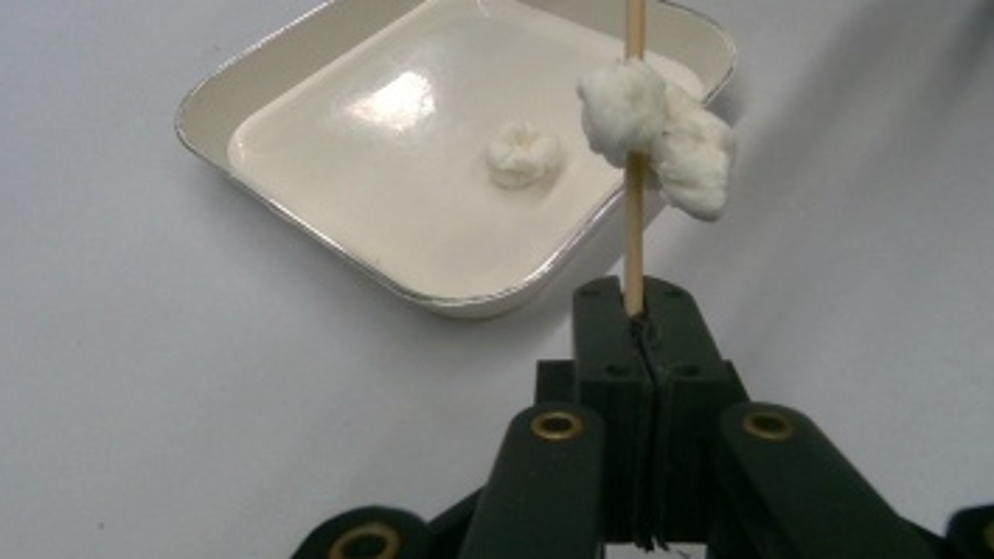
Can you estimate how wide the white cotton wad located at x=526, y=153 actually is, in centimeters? 2.4 centimeters.
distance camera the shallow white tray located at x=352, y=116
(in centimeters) 22.1 centimeters.
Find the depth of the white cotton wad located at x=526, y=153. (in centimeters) 18.9 centimeters.
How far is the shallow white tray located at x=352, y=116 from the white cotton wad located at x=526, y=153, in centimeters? 7.6 centimeters.
